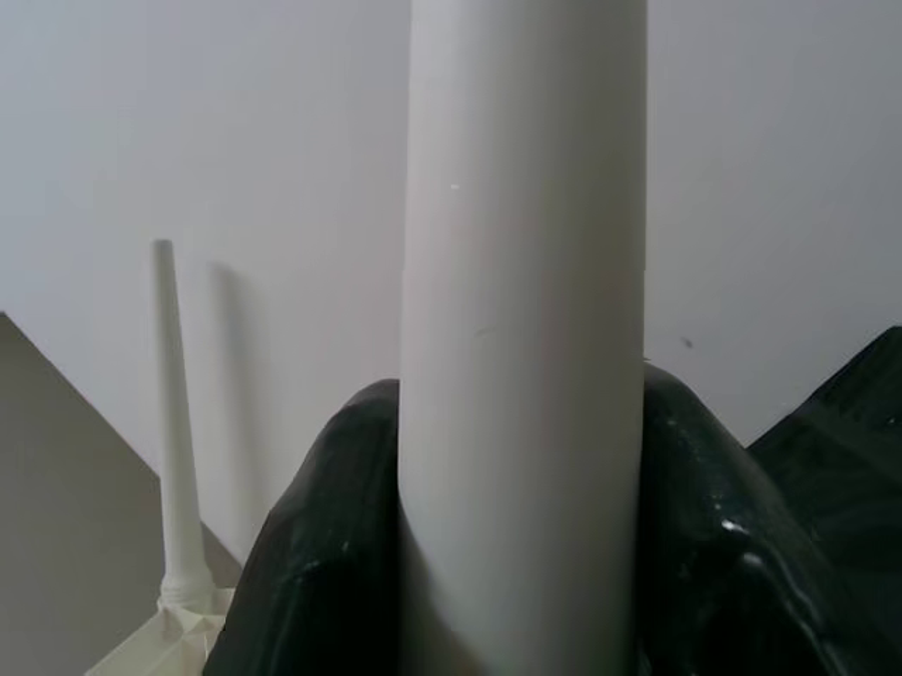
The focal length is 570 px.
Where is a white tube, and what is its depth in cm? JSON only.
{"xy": [522, 334], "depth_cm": 6.0}
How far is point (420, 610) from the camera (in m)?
0.06
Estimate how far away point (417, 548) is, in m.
0.06
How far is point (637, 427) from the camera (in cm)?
6.7
